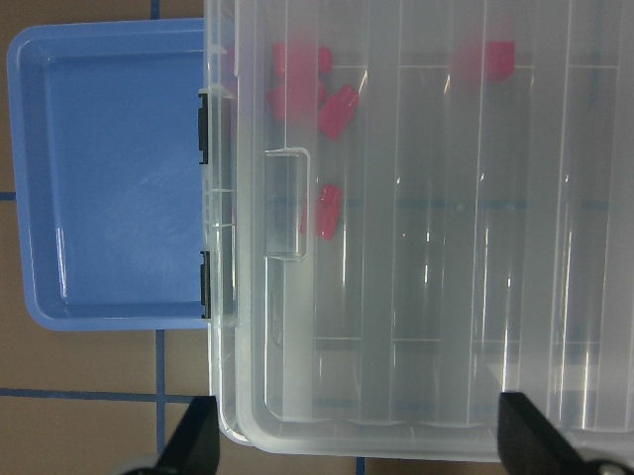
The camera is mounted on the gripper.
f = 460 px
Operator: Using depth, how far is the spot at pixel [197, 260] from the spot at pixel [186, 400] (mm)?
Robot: 168
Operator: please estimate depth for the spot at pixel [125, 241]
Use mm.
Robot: 529
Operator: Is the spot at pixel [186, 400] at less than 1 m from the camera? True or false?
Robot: true
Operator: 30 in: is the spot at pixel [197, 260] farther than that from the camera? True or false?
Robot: false
